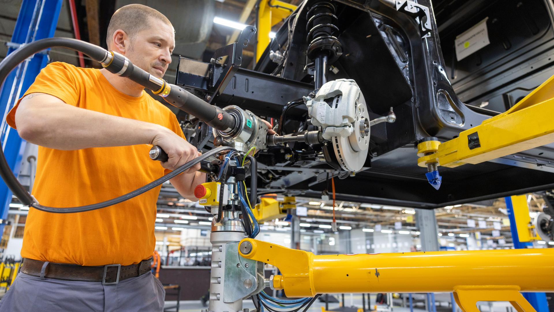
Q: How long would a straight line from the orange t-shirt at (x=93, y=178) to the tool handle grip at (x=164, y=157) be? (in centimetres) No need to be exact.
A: 32 cm.
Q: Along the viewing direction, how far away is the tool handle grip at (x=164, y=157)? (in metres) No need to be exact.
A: 1.03 m.
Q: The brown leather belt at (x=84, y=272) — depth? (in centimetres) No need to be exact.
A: 114 cm.
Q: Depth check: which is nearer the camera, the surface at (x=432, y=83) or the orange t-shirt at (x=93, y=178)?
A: The orange t-shirt at (x=93, y=178).
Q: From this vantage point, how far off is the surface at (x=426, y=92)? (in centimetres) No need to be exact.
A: 177 cm.
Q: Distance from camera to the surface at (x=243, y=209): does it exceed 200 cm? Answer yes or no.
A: No.
